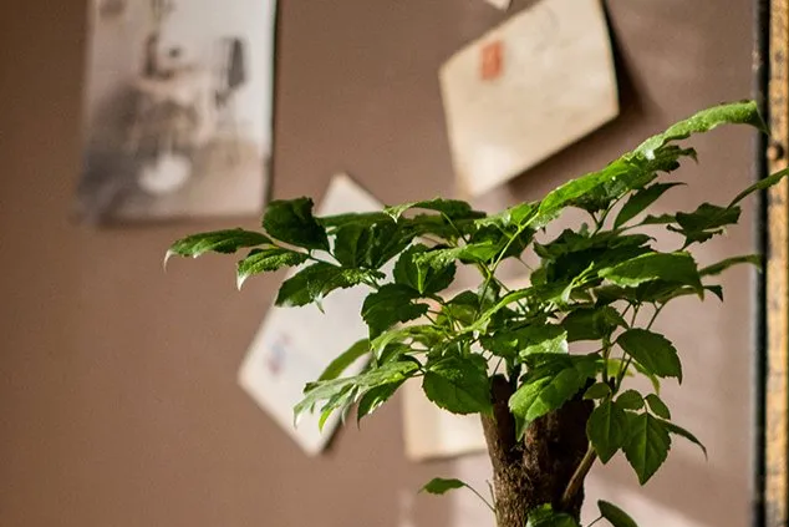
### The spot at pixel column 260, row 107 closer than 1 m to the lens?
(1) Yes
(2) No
(2) No

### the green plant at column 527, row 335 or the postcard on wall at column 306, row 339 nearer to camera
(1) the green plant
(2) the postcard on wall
(1) the green plant

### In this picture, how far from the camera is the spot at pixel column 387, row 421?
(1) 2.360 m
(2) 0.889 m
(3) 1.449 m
(3) 1.449 m

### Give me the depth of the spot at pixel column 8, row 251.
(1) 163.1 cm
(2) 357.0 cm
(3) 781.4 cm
(1) 163.1 cm

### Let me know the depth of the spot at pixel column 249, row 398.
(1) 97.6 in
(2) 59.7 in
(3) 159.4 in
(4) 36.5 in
(2) 59.7 in

